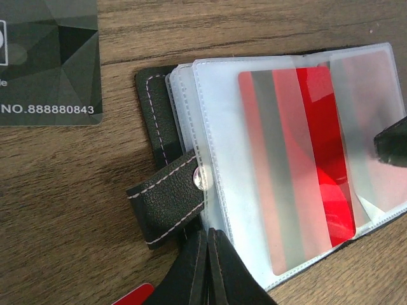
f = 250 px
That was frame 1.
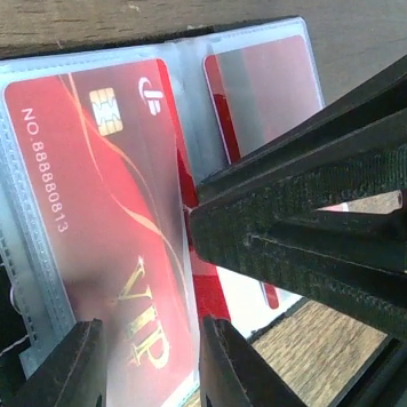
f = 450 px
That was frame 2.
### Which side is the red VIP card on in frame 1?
Right

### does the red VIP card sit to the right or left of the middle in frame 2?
Left

